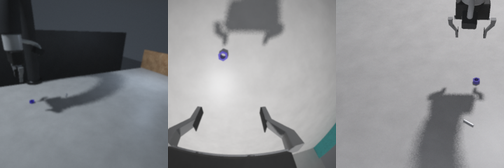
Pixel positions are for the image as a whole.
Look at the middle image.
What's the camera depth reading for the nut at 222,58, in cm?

20 cm.

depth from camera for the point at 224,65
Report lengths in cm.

21 cm.

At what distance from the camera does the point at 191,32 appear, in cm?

16 cm.

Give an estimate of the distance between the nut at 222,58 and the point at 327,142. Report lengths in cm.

89 cm.

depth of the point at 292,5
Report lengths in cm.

17 cm.

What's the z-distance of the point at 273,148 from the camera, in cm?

43 cm.

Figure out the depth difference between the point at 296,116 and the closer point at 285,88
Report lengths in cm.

7 cm.

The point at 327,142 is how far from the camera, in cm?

50 cm.

